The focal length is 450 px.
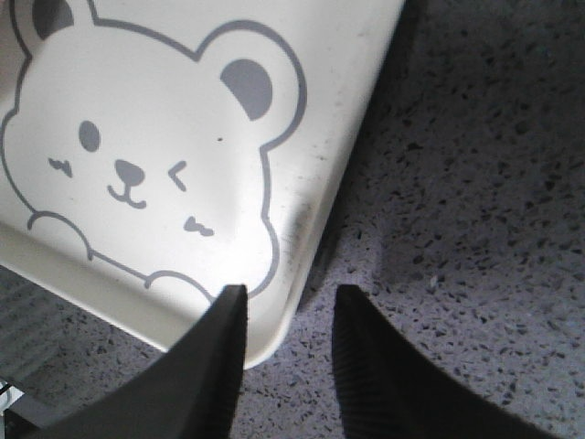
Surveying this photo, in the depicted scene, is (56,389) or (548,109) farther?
(56,389)

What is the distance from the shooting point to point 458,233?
120 mm

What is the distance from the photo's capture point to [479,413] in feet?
0.213

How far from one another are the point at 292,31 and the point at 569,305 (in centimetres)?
9.9

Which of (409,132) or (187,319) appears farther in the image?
(187,319)

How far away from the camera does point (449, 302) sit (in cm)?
12.6

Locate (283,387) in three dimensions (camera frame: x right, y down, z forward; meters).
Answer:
(-0.003, 0.063, 0.157)

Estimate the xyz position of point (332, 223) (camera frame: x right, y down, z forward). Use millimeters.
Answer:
(11, 5, 132)

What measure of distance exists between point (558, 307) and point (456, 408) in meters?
0.066

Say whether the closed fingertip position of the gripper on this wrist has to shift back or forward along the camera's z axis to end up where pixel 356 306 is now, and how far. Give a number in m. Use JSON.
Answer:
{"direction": "back", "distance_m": 0.019}

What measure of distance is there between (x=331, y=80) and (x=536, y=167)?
0.054m

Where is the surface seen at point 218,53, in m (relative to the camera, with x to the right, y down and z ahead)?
(-0.021, -0.043, 0.127)

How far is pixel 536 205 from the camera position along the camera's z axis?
11.1 cm

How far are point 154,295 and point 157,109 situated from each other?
0.223 ft

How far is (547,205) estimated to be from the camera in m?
0.110

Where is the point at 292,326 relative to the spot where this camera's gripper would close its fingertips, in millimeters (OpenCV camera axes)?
(-1, 9, 27)

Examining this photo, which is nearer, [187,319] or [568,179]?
[568,179]

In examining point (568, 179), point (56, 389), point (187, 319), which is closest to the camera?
point (568, 179)

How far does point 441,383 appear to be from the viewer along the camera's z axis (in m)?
0.074

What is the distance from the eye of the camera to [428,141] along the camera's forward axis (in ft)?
0.379

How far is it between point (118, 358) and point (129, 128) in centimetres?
9.6

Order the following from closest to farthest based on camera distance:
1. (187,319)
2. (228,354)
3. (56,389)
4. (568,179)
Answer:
(228,354), (568,179), (187,319), (56,389)

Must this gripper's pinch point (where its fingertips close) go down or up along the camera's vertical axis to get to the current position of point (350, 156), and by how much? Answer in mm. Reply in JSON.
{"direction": "up", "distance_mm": 43}

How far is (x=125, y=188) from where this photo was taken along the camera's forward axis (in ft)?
0.504

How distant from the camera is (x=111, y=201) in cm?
15.7

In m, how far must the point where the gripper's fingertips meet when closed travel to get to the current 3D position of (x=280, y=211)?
0.032
